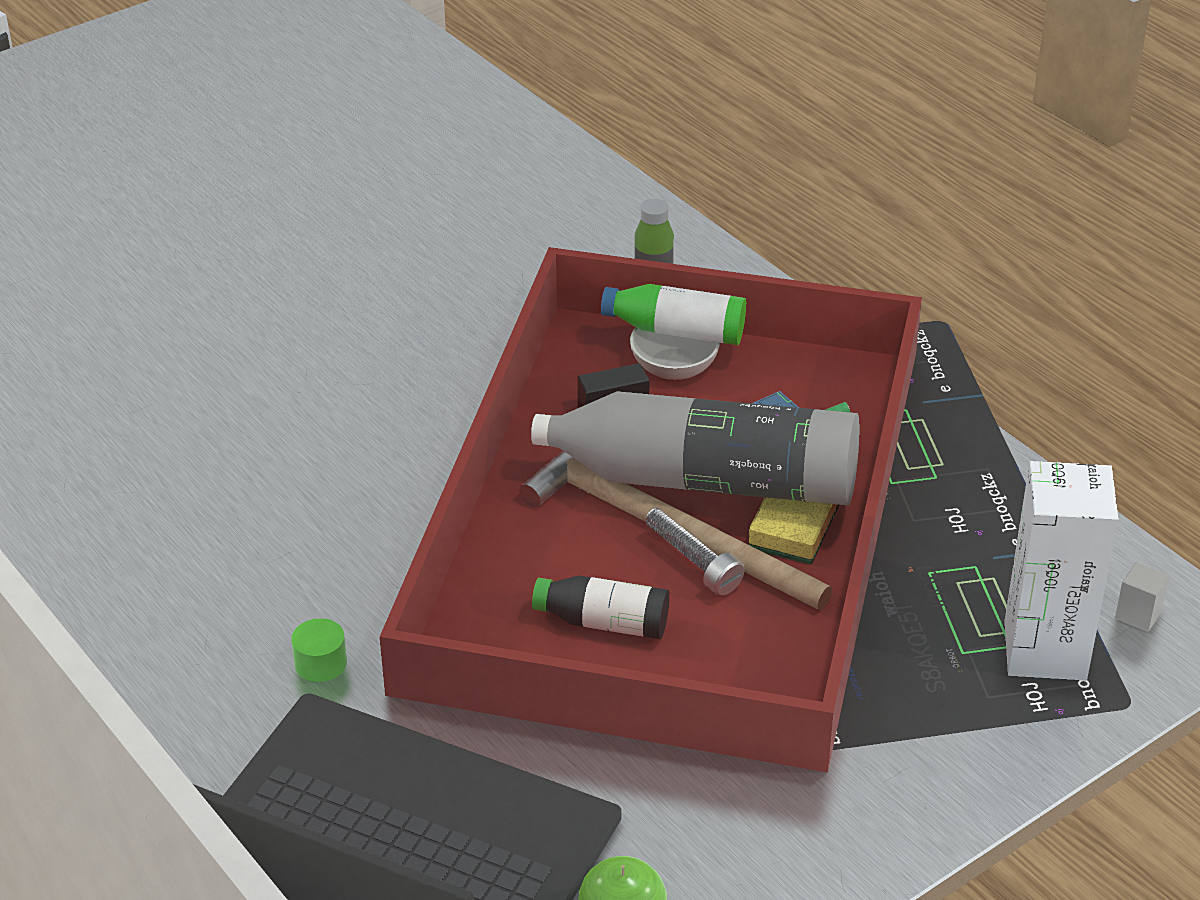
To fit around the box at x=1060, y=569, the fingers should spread 8 centimetres.
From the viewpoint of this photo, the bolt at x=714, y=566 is 209 centimetres away.
